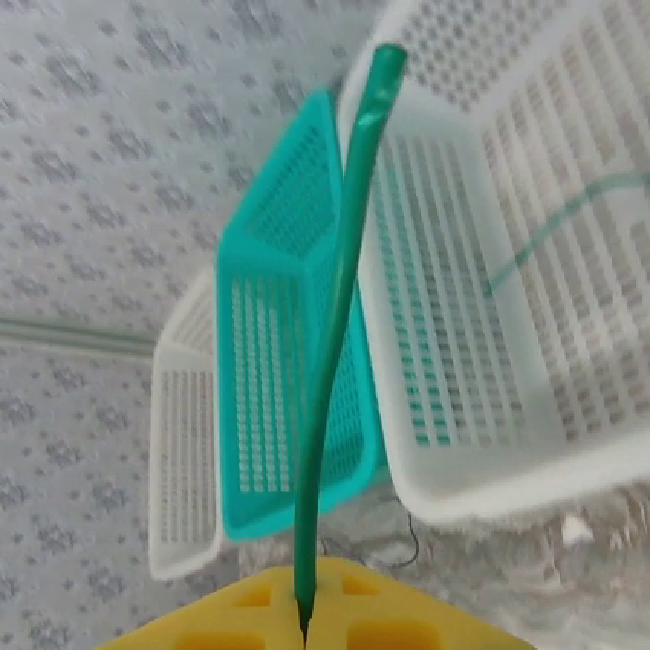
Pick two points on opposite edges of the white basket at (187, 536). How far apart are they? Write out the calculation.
True span ~ 35.5 cm
Opposite edges: (186, 292), (186, 572)
Apparent span = 572 - 292 = 280 px
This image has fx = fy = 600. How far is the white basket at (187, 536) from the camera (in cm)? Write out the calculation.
Distance from the camera = focal length * true span / apparent span = 600 * 35.5 / 280 = 76.1 cm
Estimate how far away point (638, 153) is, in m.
0.341
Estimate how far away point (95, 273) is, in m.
0.788
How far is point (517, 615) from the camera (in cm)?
38.4
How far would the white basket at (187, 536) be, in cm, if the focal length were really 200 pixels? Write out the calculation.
Distance from the camera = focal length * true span / apparent span = 200 * 35.5 / 280 = 25.4 cm
